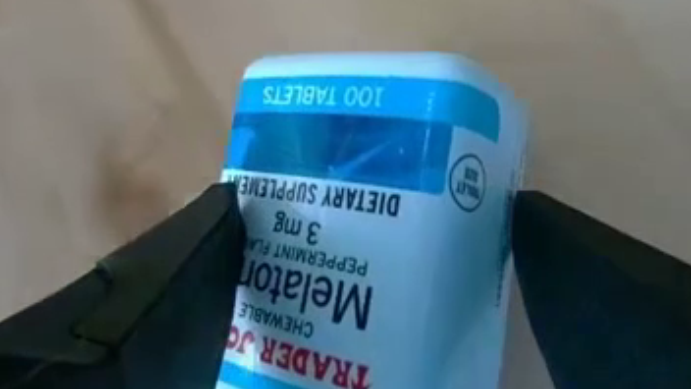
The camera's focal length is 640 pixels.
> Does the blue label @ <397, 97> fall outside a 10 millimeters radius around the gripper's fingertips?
yes
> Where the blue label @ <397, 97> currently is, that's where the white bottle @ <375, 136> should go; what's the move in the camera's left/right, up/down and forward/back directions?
right by 3 millimeters; up by 6 millimeters; back by 0 millimeters
